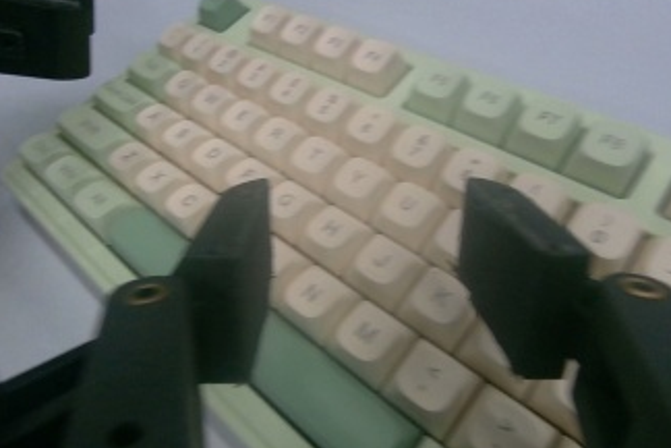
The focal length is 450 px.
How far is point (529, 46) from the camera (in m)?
0.213
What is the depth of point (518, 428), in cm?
9.6
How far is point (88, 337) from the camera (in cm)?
15.6
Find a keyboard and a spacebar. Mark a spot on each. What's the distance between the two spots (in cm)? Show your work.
Keyboard: at (272, 96), depth ≈ 16.8 cm
Spacebar: at (361, 432), depth ≈ 10.3 cm
Difference in the image plane ≈ 9.9 cm
Depth difference = 16.8 − 10.3 = 6.5 cm
Total distance = √(difference in the image plane² + depth difference²) = √(9.9² + 6.5²) = 11.8 cm
